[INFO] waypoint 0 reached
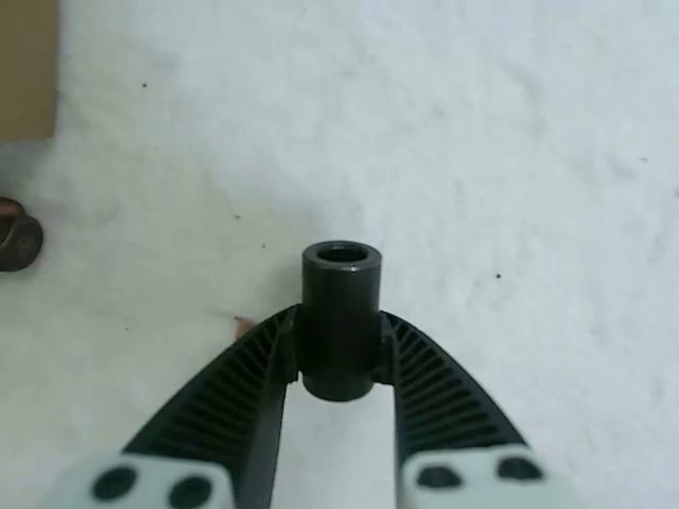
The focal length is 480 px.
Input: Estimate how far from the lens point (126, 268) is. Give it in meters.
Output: 0.134 metres
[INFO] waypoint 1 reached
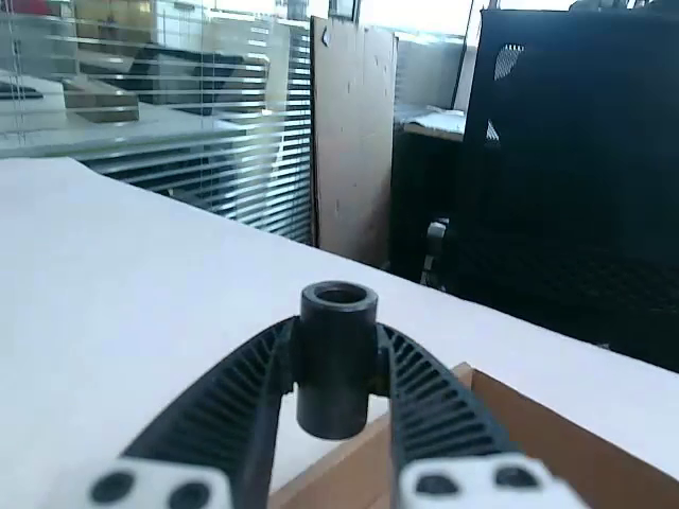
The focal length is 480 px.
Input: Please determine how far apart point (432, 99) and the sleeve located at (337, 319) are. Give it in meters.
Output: 1.783 metres
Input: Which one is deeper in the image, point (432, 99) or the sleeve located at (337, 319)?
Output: Point (432, 99)
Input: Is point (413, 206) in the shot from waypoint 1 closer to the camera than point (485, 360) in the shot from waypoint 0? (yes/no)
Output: No
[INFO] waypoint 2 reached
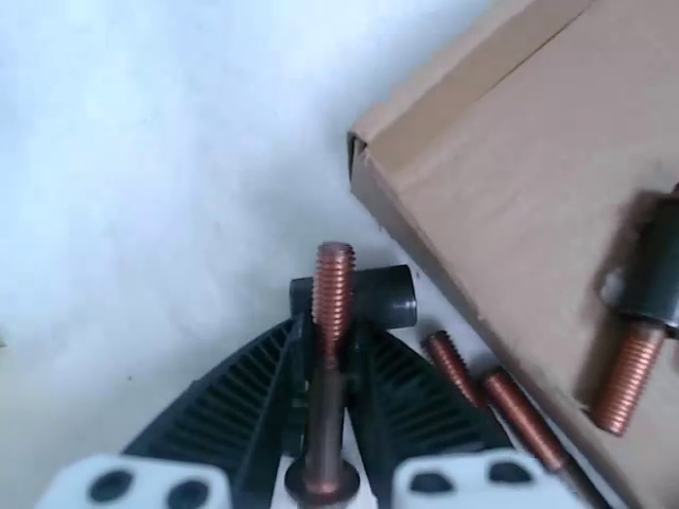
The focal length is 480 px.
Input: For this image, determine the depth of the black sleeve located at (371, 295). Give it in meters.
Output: 0.138 metres
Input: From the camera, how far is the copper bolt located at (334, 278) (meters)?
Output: 0.118 metres
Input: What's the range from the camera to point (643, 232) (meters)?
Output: 0.142 metres
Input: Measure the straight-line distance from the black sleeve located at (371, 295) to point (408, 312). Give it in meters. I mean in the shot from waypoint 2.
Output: 0.012 metres
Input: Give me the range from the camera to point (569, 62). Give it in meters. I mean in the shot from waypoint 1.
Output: 0.633 metres
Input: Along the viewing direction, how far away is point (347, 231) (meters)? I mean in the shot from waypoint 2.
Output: 0.155 metres
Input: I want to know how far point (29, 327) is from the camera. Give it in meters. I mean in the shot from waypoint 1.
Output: 0.297 metres
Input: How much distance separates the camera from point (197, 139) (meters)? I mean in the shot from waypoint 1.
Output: 0.891 metres
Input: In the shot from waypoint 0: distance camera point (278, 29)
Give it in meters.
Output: 0.121 metres
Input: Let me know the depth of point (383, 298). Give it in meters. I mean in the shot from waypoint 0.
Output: 0.137 metres
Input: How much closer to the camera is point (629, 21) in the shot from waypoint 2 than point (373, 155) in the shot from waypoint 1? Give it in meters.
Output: 1.080 metres
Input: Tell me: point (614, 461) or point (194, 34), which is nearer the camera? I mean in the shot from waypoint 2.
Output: Point (614, 461)
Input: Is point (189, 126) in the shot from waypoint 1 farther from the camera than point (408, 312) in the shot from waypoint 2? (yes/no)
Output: Yes
